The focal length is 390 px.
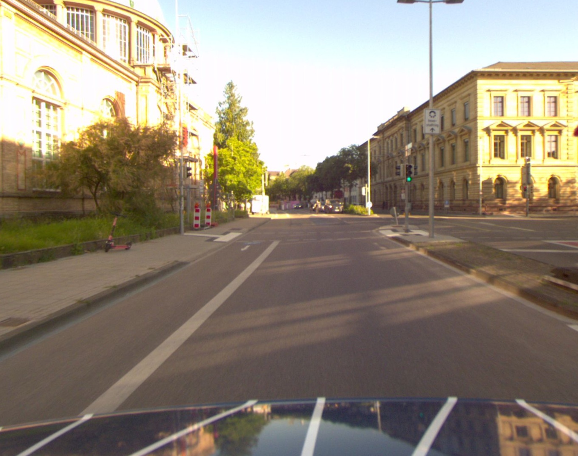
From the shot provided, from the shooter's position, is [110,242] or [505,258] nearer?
[505,258]

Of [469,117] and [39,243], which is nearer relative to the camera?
[39,243]

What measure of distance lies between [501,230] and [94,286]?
18377 mm

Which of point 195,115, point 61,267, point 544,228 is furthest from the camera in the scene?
point 195,115

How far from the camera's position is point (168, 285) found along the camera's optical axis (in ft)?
28.7

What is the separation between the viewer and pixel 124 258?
11792 mm

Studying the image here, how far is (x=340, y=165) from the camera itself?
5595 centimetres

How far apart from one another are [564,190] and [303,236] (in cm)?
3888

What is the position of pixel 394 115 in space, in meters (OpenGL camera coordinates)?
(20.25, 21.43, -70.81)

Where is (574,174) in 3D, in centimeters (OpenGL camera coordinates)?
(3275, 606, -4129)

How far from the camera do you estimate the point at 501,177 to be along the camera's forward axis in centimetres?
4263

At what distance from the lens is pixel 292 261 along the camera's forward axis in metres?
11.1

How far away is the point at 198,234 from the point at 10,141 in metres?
8.60

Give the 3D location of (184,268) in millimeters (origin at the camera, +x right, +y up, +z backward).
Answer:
(-2672, -1055, -10621)

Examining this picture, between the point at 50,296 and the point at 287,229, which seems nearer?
the point at 50,296

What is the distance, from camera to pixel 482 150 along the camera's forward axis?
137 ft

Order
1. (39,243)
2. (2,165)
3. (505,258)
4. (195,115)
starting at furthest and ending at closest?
(195,115) → (2,165) → (39,243) → (505,258)

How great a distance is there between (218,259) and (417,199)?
5473 centimetres

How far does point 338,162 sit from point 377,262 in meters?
47.0

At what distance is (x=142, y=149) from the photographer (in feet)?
53.0

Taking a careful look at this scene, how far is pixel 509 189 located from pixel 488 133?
6.75m

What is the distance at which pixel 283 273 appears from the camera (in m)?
9.34

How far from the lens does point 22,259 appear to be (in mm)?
9660
